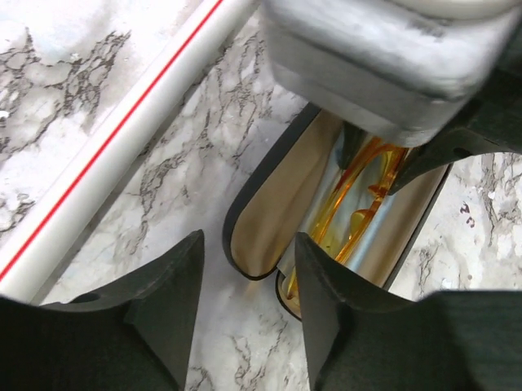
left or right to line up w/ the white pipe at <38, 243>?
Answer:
Left
